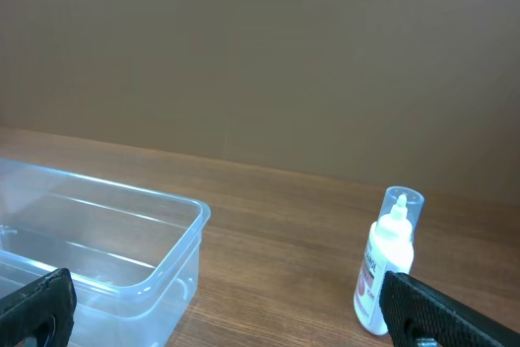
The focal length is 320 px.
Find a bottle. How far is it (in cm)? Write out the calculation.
Location: (389, 253)
Opposite edges: (364, 254), (410, 266)
Size in the image = sqrt((410 - 364)^2 + (266 - 254)^2) = 48 px
Actual size: about 4.0 cm
Distance = focal length * actual size / size in the image = 320 * 4.0 / 48 = 26.7 cm
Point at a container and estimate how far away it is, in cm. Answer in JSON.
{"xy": [24, 219], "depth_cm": 40.6}
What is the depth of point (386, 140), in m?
0.566
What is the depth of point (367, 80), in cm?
53.5
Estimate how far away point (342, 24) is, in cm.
51.3
